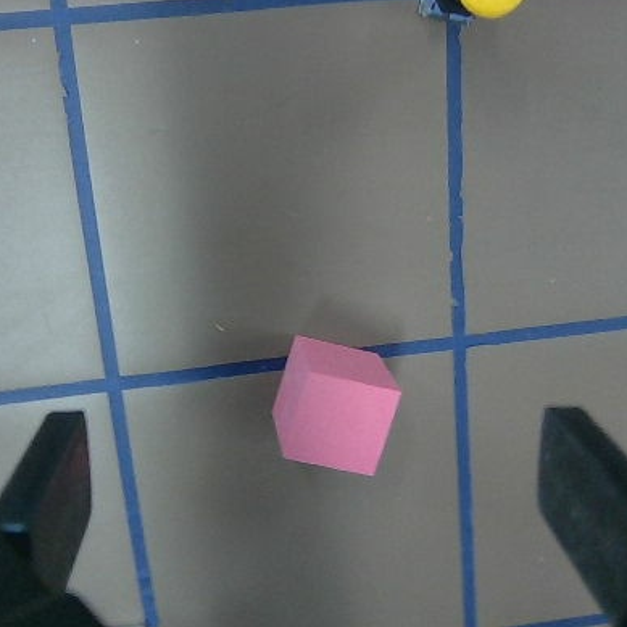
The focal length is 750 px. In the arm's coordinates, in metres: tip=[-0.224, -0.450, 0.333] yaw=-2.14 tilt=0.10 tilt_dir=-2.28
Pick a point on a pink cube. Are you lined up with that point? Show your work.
Pink cube: pixel (337, 398)
Going straight down, the gripper lands at: (239, 188)
Gap right in the picture ≈ 0.053 m
Gap up in the picture ≈ -0.120 m
Picture right, in the arm's axes = (cos(yaw), sin(yaw)) = (cos(-2.14), sin(-2.14)) = (-0.539, -0.842)
Picture up, in the arm's axes = (-sin(yaw), cos(yaw)) = (0.842, -0.539)
Move = gap right × picture right + gap up × picture up = 0.053 × (-0.539, -0.842) + (-0.120) × (0.842, -0.539) = (-0.130, 0.020) m
New position = tip + move = (-0.224, -0.450) + (-0.130, 0.020) = (-0.354, -0.430) m
Distance to move = √((-0.130)² + 0.020²) = 0.132 m
Lined up (within 0.02 m)? 0.132 ≥ 0.02, so no
